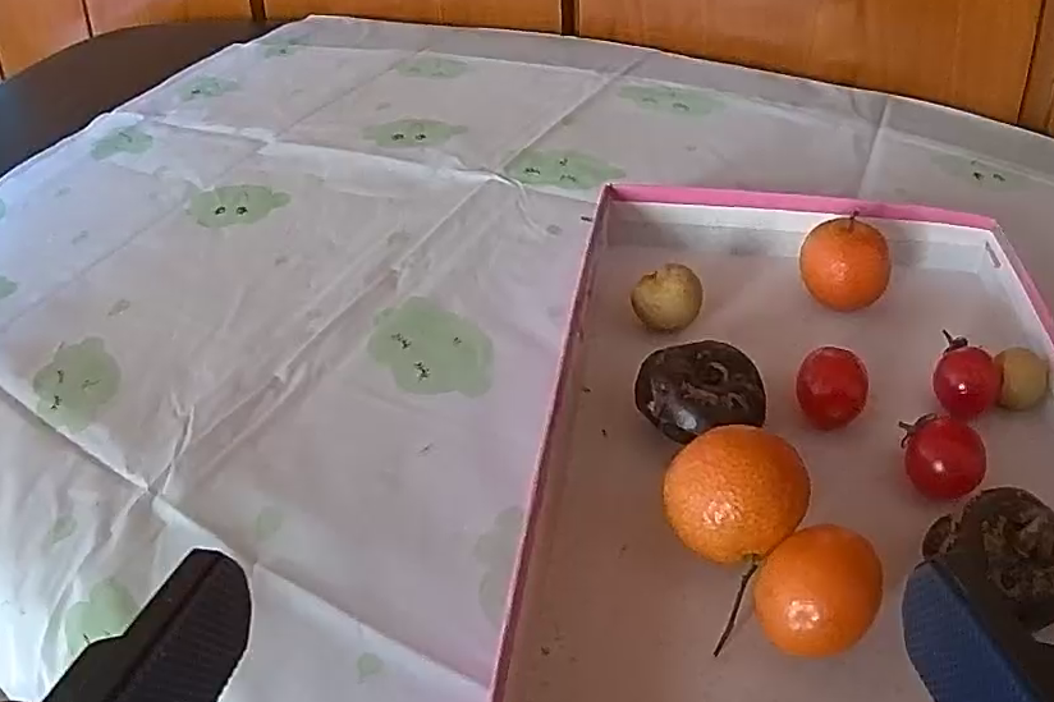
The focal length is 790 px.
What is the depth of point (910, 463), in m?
0.236
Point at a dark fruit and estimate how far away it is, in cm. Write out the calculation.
Location: (697, 388)
Edges: (635, 404), (760, 375)
Size in pixels = √((760 - 635)² + (404 - 375)²) = 128 px
Actual size ≈ 4.3 cm
Depth = focal length × actual size / size in pixels = 790 × 4.3 / 128 = 26.5 cm
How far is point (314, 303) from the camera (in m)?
0.336
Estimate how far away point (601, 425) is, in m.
0.270
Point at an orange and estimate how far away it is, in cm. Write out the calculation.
Location: (741, 480)
Edges: (676, 534), (793, 450)
Size in pixels = √((793 - 676)² + (534 - 450)²) = 144 px
Actual size ≈ 3.9 cm
Depth = focal length × actual size / size in pixels = 790 × 3.9 / 144 = 21.4 cm
